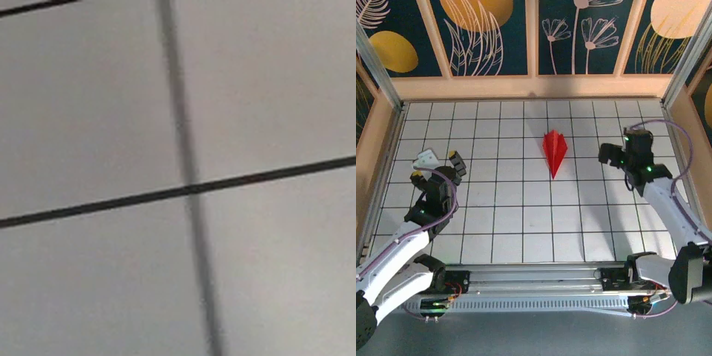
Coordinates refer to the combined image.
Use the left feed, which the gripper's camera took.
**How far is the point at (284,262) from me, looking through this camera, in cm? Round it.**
27 centimeters

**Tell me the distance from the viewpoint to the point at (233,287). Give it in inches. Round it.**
11 inches

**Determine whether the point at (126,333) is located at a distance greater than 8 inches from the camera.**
yes

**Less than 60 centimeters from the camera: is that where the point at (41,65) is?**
yes

